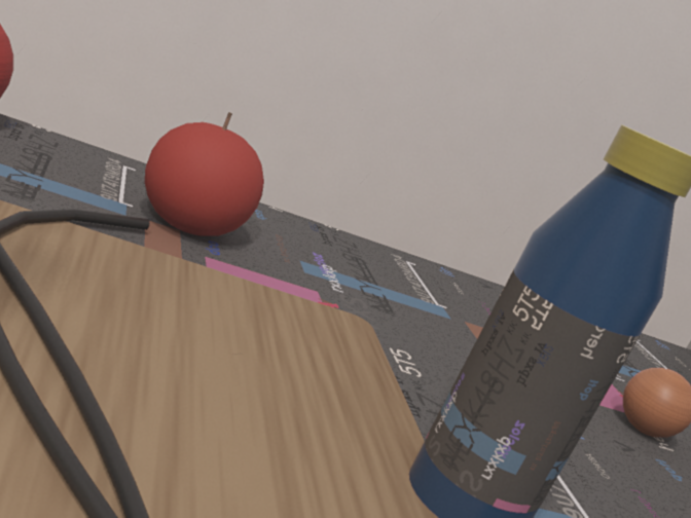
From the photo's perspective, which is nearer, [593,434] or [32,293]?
[32,293]

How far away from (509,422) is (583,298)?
5.1 centimetres

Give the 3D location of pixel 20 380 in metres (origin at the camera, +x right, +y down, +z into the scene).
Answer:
(-0.104, 0.039, 0.265)

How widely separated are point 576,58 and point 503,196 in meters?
0.16

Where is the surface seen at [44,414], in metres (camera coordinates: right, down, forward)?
(-0.092, 0.048, 0.254)

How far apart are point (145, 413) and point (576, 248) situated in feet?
0.52

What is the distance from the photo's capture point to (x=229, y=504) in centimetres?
26.2

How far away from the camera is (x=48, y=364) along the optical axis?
292mm

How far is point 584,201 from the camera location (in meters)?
0.28

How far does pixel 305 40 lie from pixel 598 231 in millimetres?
554

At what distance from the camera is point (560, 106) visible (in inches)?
33.83

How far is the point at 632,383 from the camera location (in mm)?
481

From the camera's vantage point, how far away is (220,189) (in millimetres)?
448

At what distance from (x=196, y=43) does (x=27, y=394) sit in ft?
1.82

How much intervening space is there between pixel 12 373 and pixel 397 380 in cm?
19.6

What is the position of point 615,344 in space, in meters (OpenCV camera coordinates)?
(0.091, 0.029, 0.281)

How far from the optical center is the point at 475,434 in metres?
0.30

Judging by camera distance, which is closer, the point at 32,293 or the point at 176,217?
the point at 32,293

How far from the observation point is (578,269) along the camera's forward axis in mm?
275

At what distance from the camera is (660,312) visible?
0.99 metres
